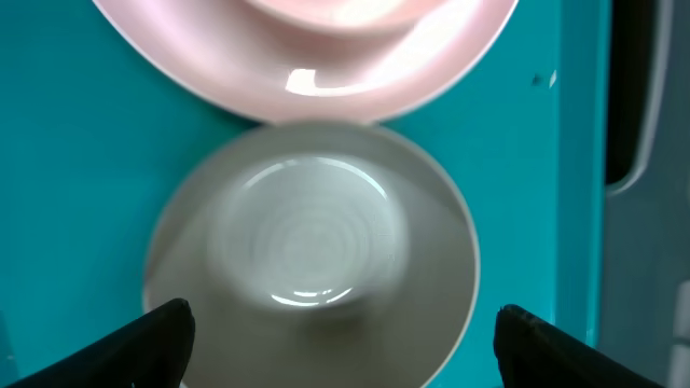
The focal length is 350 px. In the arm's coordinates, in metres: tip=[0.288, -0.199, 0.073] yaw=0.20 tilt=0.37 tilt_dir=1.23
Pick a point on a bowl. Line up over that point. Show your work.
Bowl: pixel (315, 249)
Spot straight below the gripper: (312, 243)
Gap right in the picture ≈ 0.002 m
Gap up in the picture ≈ -0.002 m
Picture right, in the arm's axes = (cos(yaw), sin(yaw)) = (cos(0.20), sin(0.20)) = (0.980, 0.199)
Picture up, in the arm's axes = (-sin(yaw), cos(yaw)) = (-0.199, 0.980)
Move = gap right × picture right + gap up × picture up = 0.002 × (0.980, 0.199) + (-0.002) × (-0.199, 0.980) = (0.002, -0.002) m
Goal = tip + move = (0.288, -0.199) + (0.002, -0.002) = (0.290, -0.201) m
Length of the move = √(0.002² + (-0.002)²) = 0.003 m
Lined up to begin with (within 0.02 m)? 0.003 < 0.02, so yes
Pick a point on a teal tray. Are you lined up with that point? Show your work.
Teal tray: pixel (109, 133)
Spot straight below the gripper: (312, 243)
Gap right in the picture ≈ -0.085 m
Gap up in the picture ≈ 0.052 m
Picture right, in the arm's axes = (cos(yaw), sin(yaw)) = (cos(0.20), sin(0.20)) = (0.980, 0.199)
Picture up, in the arm's axes = (-sin(yaw), cos(yaw)) = (-0.199, 0.980)
Move = gap right × picture right + gap up × picture up = -0.085 × (0.980, 0.199) + 0.052 × (-0.199, 0.980) = (-0.094, 0.034) m
Goal = tip + move = (0.288, -0.199) + (-0.094, 0.034) = (0.194, -0.165) m
Length of the move = √((-0.094)² + 0.034²) = 0.100 m
Lined up (within 0.02 m)? 0.100 ≥ 0.02, so no
